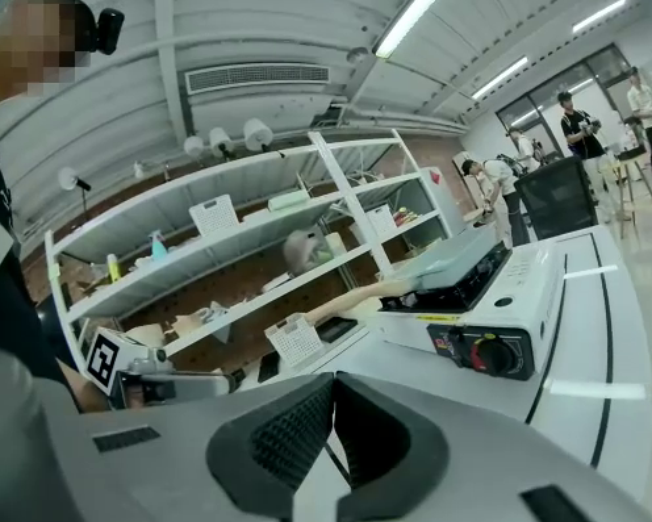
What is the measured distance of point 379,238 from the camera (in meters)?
1.38

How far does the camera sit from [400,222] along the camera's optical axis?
1591 millimetres

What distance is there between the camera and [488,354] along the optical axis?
16.3 cm

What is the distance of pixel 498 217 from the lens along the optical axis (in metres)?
2.65

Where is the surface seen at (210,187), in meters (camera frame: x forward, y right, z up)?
(1.210, -0.770, 0.497)

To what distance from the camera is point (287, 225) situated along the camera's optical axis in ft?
4.68

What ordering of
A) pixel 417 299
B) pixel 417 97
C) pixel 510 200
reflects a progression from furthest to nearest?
pixel 417 97
pixel 510 200
pixel 417 299

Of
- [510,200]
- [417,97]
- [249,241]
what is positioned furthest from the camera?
[417,97]

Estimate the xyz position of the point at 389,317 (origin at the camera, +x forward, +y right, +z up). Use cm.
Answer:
(34.5, 11.7, -10.4)

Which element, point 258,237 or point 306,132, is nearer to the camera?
point 258,237

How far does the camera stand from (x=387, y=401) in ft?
0.23

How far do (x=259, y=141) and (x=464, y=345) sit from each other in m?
1.62

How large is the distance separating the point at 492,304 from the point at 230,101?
200.5cm

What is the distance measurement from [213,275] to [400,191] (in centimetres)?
203.1

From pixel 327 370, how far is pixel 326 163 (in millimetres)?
1346

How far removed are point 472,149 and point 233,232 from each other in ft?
16.52

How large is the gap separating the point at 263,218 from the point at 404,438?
117.8 cm

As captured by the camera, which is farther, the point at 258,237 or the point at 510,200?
the point at 510,200

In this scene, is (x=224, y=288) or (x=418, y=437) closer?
(x=418, y=437)

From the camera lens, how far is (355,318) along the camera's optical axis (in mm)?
1195

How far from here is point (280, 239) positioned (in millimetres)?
1711

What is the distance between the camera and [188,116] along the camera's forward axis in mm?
1329

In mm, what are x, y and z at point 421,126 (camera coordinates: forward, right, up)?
(2778, 1543, 2256)
